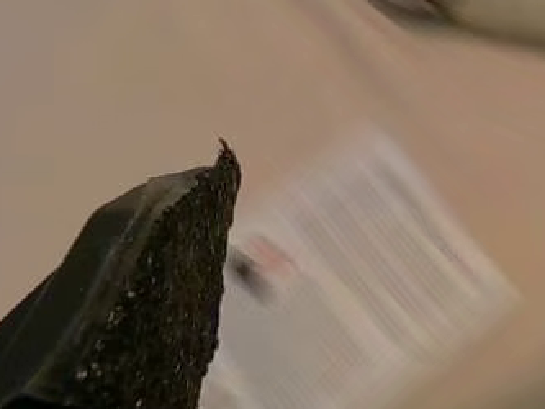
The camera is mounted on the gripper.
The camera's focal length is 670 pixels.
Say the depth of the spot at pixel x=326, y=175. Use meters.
I'd estimate 0.496 m.

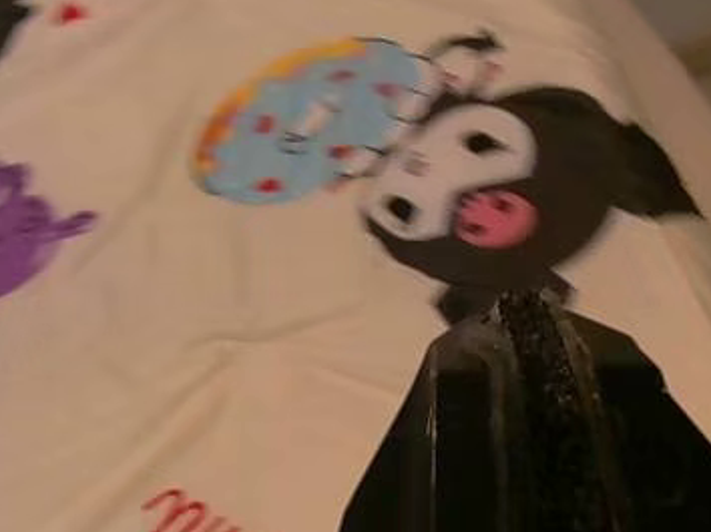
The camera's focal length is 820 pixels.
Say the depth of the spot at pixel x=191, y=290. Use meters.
I'd estimate 0.432 m.

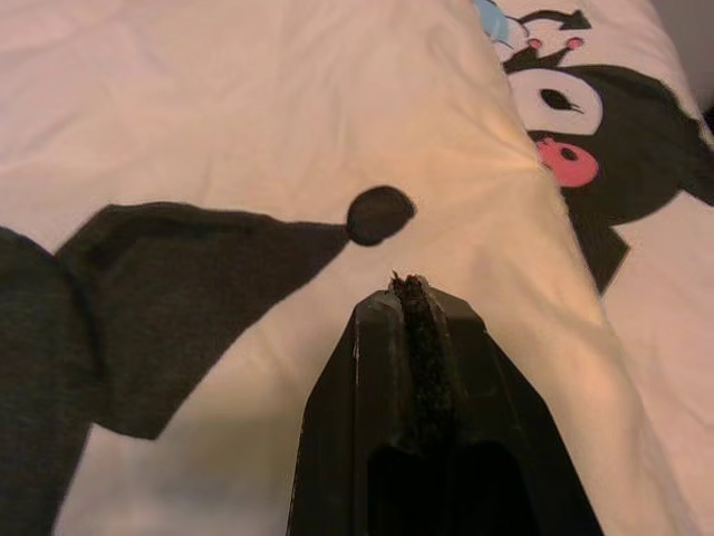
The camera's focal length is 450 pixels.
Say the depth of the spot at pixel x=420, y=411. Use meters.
I'd estimate 0.066 m.

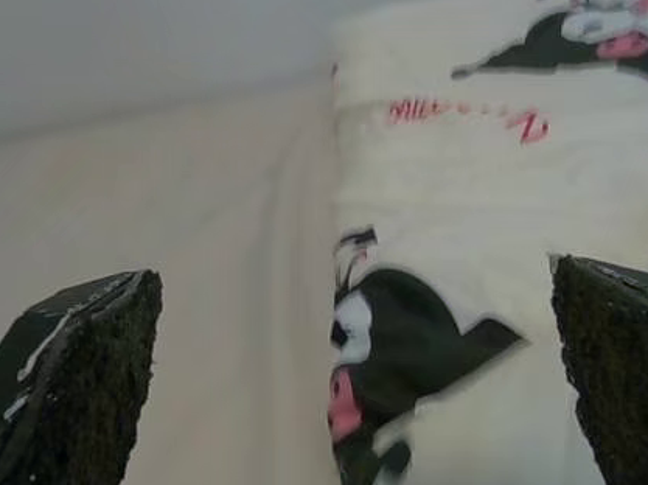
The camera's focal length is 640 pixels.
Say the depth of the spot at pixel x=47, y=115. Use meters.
I'd estimate 0.877 m.

